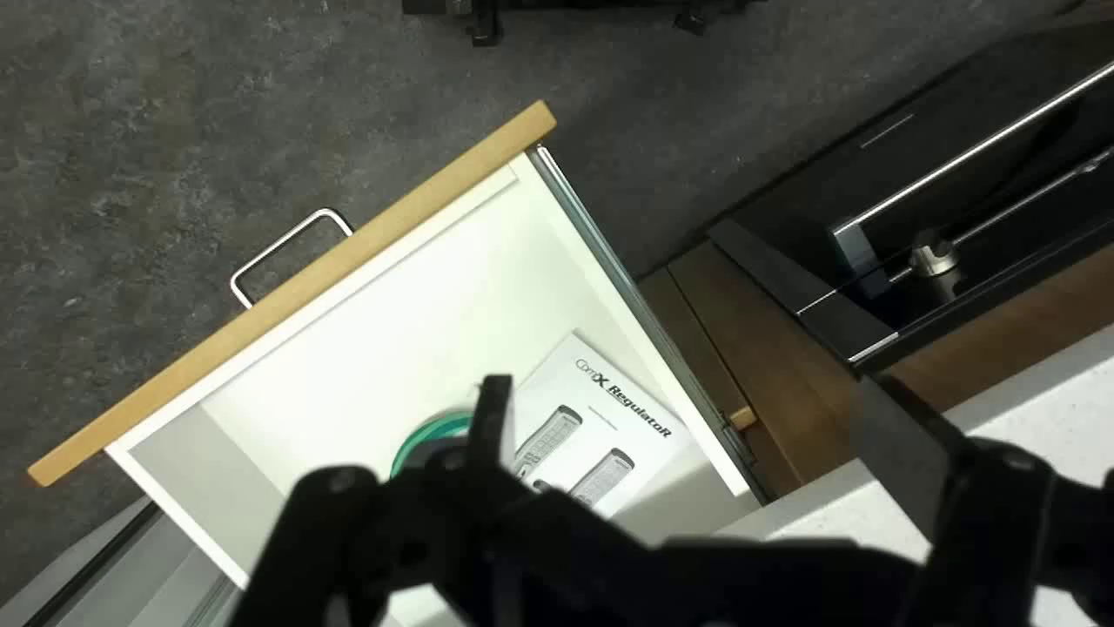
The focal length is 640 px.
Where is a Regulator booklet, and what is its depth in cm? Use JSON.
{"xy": [601, 436], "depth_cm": 57.0}
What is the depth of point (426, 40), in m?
1.19
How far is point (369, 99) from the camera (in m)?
1.23
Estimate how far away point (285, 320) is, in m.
0.43
